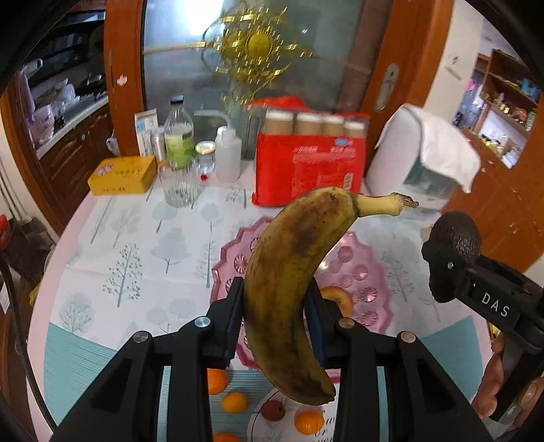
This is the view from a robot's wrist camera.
Camera distance of pixel (218, 361)? Write numbers in words. Answer: Six centimetres
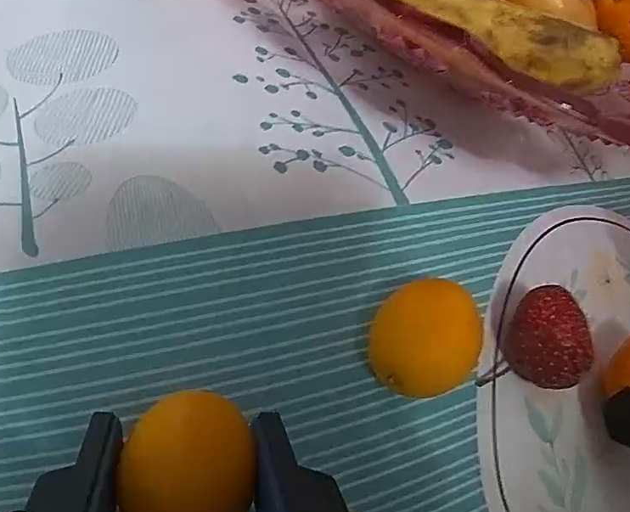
Camera distance of pixel (469, 268)? Write numbers in words. Answer: Nineteen centimetres
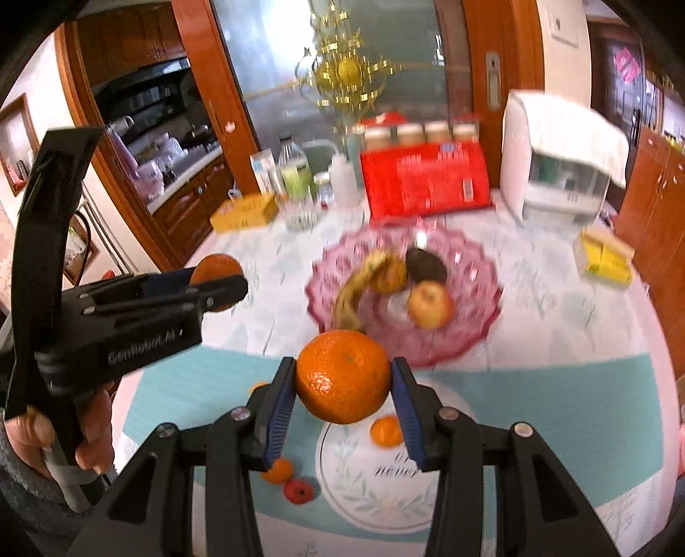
Camera distance of pixel (550, 275)? Write numbers in words. Answer: Thirty-seven centimetres
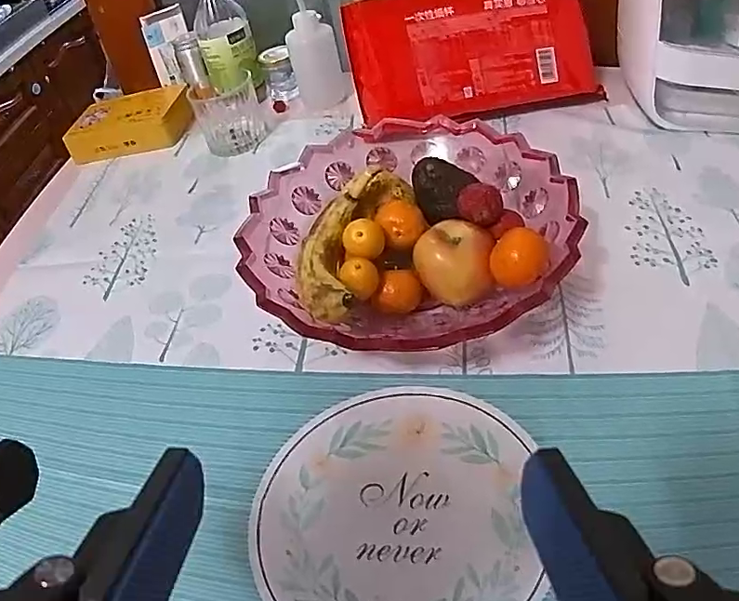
Camera distance of pixel (237, 155)? Write numbers in words. Answer: Sixty-seven centimetres
